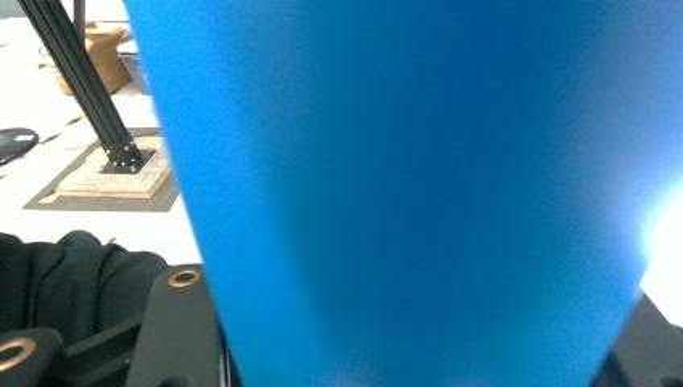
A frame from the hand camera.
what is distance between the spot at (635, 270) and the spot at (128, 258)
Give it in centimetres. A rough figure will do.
approximately 43 cm
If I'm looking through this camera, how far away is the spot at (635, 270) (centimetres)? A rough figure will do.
approximately 5 cm
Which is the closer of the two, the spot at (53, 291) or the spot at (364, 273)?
the spot at (364, 273)
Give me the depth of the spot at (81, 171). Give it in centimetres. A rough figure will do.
approximately 155 cm
